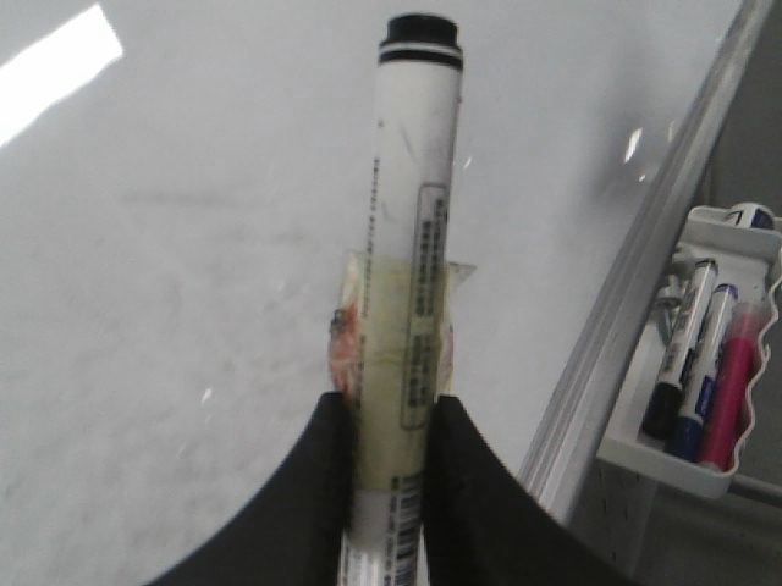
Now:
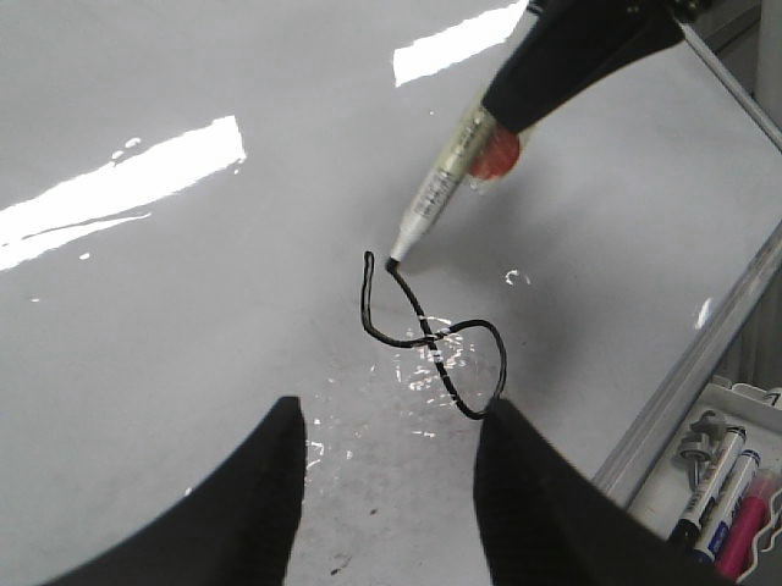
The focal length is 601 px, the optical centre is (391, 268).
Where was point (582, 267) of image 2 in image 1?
[501, 83]
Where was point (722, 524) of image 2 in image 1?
[707, 378]
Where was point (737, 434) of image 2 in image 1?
[707, 267]
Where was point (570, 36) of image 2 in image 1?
moved
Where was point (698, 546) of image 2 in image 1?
[683, 412]
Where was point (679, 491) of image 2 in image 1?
[652, 349]
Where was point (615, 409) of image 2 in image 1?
[571, 281]
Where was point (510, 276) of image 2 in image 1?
hidden
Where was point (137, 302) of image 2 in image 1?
out of view
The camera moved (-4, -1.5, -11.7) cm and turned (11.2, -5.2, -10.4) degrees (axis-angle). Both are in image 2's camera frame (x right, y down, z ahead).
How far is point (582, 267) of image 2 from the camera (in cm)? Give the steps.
Same point in image 1: (501, 83)
Lens distortion: small
Corrected for the turn = (501, 83) rotated by (-11.2, 5.2, 10.4) degrees = (574, 230)
Shift in y = 230 - 267 = -37 px
Pixels from centre = 230 - 268 = -38 px
Depth = (focal length · move down - pixels from centre · move ahead) / shift = (601 · (-1.5) - (-38) · (-11.7)) / (-37) = (-901.5 - 444.6) / (-37) = -1346.1 / (-37) = 36.4 cm
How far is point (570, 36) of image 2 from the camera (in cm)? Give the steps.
Same point in image 1: it moved, so can't triangulate
Depth by eye ≈ 20.1 cm
